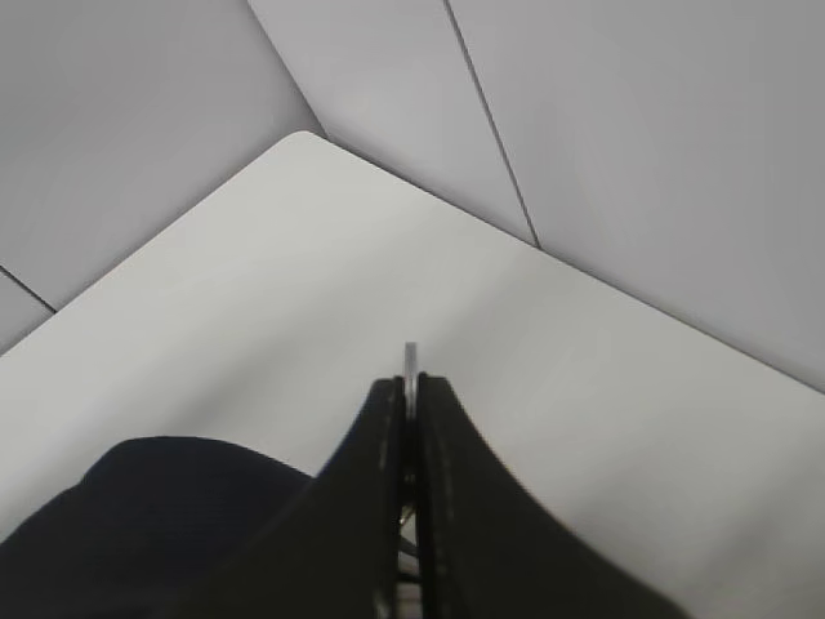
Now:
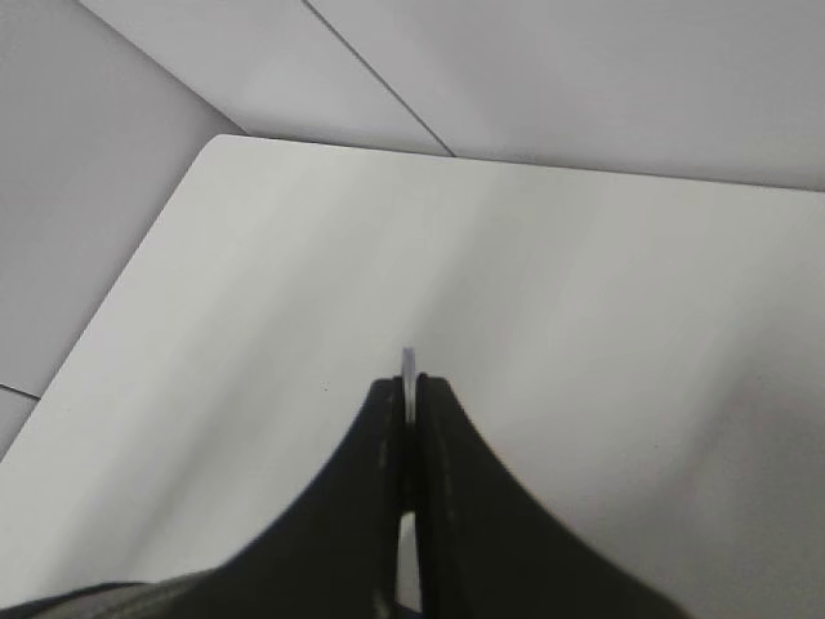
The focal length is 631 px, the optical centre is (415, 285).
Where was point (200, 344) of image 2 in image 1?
[243, 322]
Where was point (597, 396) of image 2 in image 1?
[622, 503]
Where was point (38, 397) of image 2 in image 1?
[54, 310]
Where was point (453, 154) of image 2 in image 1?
[538, 245]
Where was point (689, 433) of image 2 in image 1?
[695, 561]
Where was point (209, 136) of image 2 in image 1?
[294, 128]
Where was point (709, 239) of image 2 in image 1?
[751, 406]
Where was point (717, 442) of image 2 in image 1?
[717, 576]
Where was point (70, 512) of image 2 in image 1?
[68, 433]
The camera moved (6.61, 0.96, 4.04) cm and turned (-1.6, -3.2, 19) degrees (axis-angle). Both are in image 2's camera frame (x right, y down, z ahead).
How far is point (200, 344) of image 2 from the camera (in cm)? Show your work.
In image 1: (243, 322)
Lens distortion: small
Corrected for the turn = (243, 322) rotated by (1.6, 3.2, -19) degrees = (298, 352)
Parallax in x = 298 - 200 = 98 px
Pixels from centre = 298 - 415 = -117 px
Depth = (focal length * move right - pixels from centre * move ahead) / parallax = (631 * 6.61 - (-117) * 4.04) / 98 = (4170.91 - (-472.68)) / 98 = 4643.59 / 98 = 47.4 cm
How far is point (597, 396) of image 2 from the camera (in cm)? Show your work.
In image 1: (622, 503)
Lens distortion: small
Corrected for the turn = (622, 503) rotated by (1.6, 3.2, -19) degrees = (718, 403)
Parallax in x = 718 - 597 = 121 px
Pixels from centre = 718 - 415 = 303 px
Depth = (focal length * move right - pixels from centre * move ahead) / parallax = (631 * 6.61 - 303 * 4.04) / 121 = (4170.91 - 1224.12) / 121 = 2946.79 / 121 = 24.4 cm
